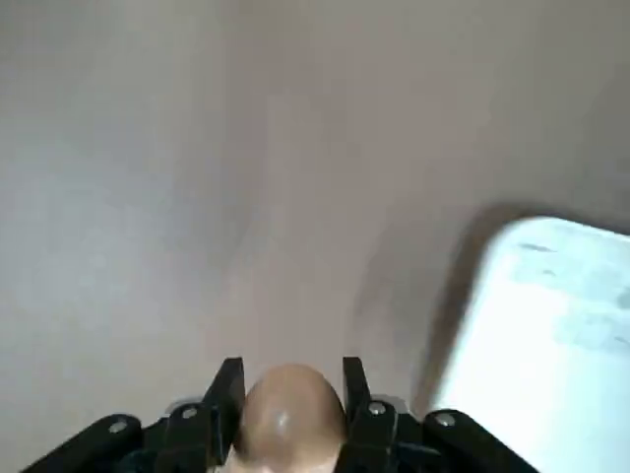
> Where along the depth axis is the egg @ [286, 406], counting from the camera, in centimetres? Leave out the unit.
12.3
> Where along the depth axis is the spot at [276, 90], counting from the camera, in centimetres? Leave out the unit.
22.4
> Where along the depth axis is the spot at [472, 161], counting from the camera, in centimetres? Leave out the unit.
22.5
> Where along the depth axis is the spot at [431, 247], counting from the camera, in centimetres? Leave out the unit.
23.2
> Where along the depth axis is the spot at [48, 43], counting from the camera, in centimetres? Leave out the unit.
22.5
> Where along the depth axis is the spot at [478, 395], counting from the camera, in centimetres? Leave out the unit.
24.1
